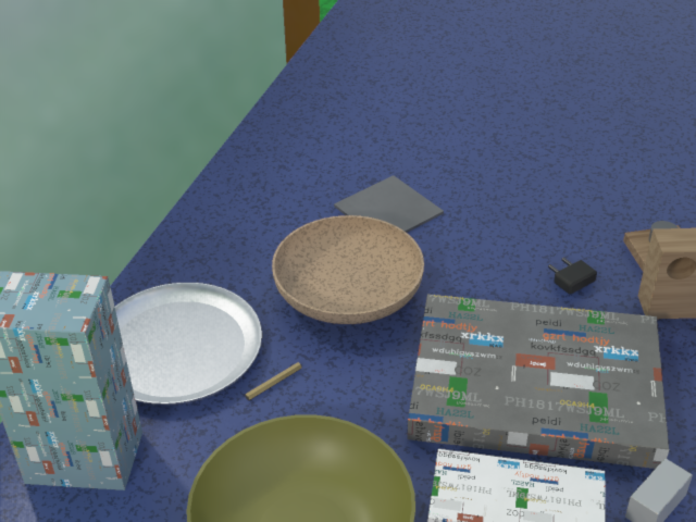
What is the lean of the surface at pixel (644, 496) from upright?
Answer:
approximately 89 deg
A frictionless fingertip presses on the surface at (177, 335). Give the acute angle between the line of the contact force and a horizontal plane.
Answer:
approximately 90 deg
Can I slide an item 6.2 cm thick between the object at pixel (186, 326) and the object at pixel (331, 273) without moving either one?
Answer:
no
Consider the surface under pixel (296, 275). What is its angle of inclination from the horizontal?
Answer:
approximately 27 deg
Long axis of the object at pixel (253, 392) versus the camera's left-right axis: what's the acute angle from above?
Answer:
approximately 40 deg
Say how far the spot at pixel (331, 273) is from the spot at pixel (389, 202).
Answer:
approximately 13.7 cm
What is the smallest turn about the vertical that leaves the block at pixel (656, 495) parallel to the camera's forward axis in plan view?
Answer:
approximately 44 deg
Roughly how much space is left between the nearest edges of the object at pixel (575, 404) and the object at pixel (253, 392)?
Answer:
approximately 10.8 cm
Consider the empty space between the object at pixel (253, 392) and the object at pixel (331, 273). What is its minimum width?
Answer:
approximately 4.7 cm
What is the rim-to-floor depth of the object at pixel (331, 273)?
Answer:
approximately 3.3 cm
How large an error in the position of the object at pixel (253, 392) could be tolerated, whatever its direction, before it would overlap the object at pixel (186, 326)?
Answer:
approximately 1.5 cm
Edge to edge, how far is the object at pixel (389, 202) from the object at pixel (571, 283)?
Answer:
approximately 14.2 cm
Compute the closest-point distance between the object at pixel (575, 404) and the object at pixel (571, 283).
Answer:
approximately 4.8 cm
